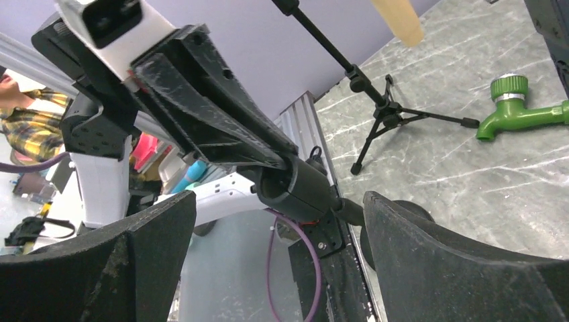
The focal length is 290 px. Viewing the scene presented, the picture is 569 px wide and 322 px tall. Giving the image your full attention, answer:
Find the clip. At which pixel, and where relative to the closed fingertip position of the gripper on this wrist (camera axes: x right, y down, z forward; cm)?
(295, 187), offset (1.0, 0.3, 8.2)

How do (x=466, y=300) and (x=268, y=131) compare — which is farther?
(x=268, y=131)

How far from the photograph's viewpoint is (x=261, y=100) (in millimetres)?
712

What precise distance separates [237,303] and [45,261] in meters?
0.581

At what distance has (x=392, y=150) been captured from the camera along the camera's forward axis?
0.478m

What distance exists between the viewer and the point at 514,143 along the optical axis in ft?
1.177

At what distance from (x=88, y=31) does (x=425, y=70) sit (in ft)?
1.594

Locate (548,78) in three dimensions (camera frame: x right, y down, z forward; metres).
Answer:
(0.326, -0.102, 0.363)

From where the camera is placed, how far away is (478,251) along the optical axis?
71 millimetres

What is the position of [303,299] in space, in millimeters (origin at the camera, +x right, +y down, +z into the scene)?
(22, 226, 469)

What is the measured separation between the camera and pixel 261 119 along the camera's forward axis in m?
0.225

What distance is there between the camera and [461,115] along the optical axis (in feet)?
1.381

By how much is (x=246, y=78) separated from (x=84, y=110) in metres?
0.410

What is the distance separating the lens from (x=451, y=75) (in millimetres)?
459

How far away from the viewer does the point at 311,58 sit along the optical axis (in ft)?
2.117

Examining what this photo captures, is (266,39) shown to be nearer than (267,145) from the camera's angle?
No

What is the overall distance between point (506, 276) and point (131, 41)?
24.2cm
